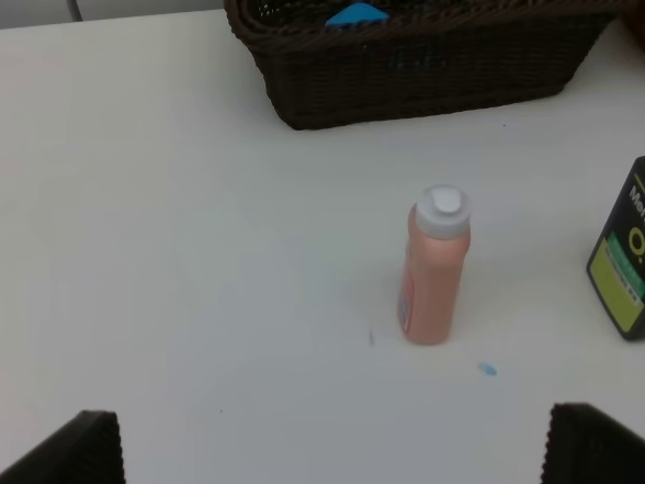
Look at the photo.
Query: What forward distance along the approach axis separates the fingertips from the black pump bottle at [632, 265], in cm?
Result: 25.4
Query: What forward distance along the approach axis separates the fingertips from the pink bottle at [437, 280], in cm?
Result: 23.1
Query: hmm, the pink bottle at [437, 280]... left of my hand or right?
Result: right
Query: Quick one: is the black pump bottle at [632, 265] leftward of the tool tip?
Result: no
